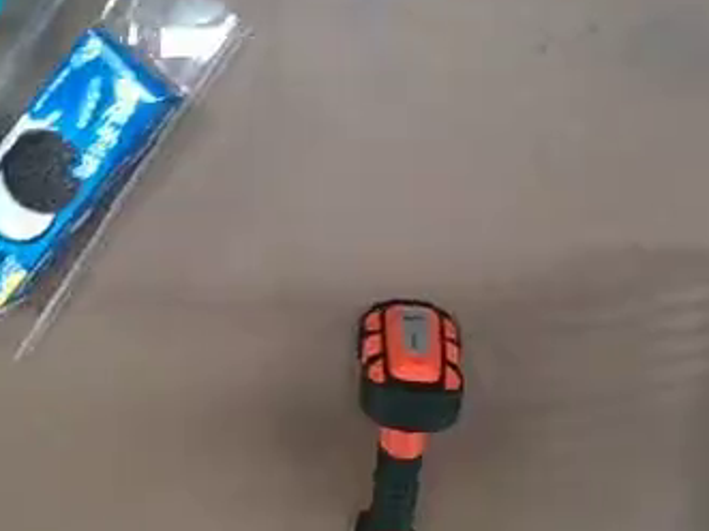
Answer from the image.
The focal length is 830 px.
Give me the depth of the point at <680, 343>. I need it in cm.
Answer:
62.3
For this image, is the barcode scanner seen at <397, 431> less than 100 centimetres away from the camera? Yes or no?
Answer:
yes
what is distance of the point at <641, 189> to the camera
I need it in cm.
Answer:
60.3
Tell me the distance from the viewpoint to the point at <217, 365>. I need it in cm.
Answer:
61.8
